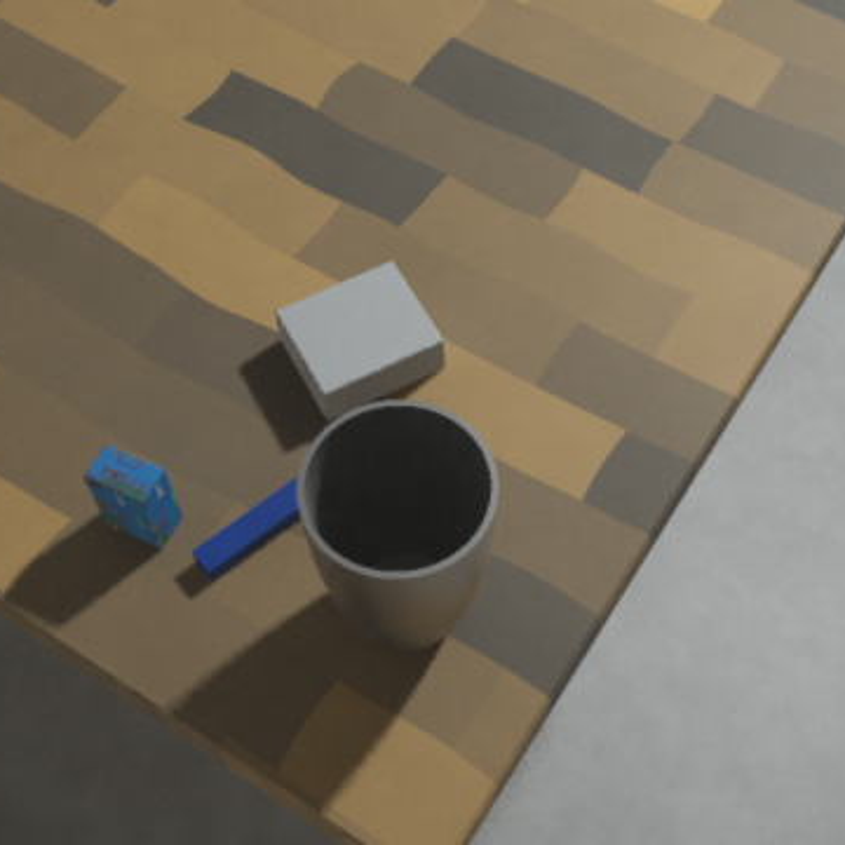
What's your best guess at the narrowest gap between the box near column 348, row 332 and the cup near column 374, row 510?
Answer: 78 millimetres.
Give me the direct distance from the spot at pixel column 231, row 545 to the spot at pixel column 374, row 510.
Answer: 78 millimetres.
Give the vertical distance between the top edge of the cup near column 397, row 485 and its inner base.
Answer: 118 millimetres.
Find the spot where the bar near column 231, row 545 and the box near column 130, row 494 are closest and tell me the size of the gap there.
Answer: 18 millimetres.
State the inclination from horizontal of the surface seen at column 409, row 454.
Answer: 86°.
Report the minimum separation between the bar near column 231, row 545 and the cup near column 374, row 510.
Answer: 40 millimetres.
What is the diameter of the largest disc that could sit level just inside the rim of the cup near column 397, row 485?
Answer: 77 millimetres.
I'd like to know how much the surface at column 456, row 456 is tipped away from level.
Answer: 88°.
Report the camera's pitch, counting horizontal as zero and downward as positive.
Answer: 60°.
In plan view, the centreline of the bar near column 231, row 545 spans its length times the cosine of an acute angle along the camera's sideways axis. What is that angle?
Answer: 39°.
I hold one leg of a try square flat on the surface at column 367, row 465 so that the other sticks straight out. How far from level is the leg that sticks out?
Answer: 4°.
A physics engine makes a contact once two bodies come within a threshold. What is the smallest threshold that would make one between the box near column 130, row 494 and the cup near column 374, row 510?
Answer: 86 millimetres.
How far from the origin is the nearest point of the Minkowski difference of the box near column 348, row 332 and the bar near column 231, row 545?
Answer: 31 millimetres.
